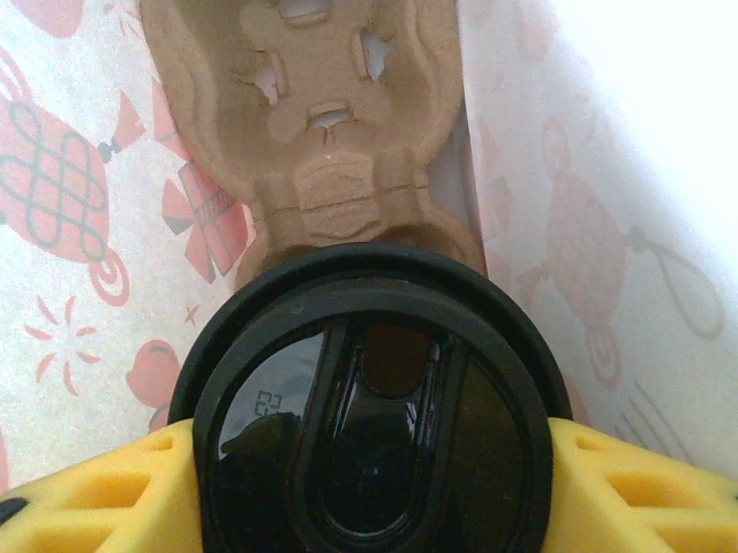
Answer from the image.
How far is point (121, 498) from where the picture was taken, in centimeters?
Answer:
6.3
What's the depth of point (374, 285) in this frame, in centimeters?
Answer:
8.5
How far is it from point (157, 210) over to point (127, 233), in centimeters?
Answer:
1.9
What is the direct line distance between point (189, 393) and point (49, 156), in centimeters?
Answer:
6.7
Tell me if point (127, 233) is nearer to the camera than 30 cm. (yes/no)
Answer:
Yes
